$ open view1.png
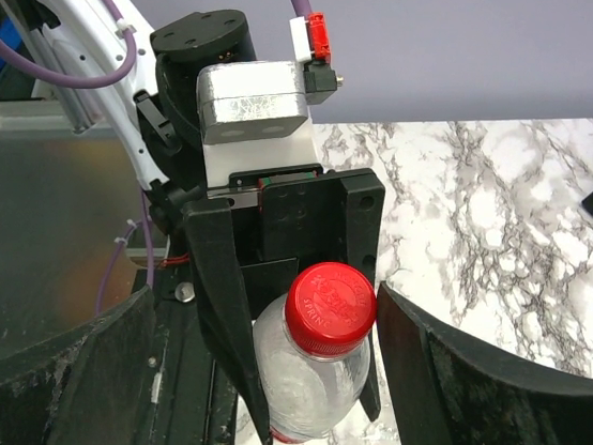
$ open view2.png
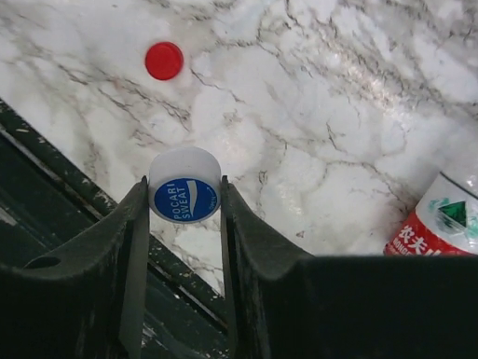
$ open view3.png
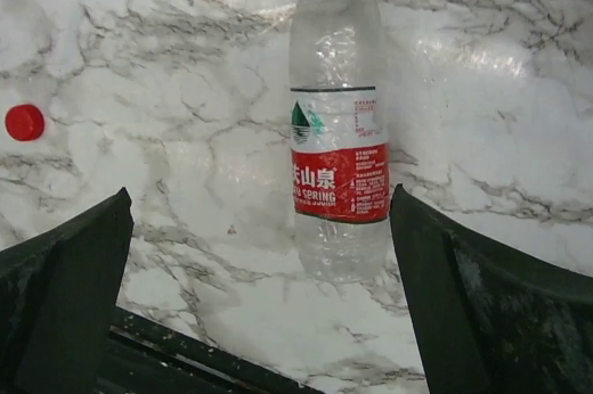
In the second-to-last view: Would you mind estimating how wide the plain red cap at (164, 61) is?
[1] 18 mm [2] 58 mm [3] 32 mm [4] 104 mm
[3] 32 mm
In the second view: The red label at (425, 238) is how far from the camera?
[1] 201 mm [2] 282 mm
[2] 282 mm
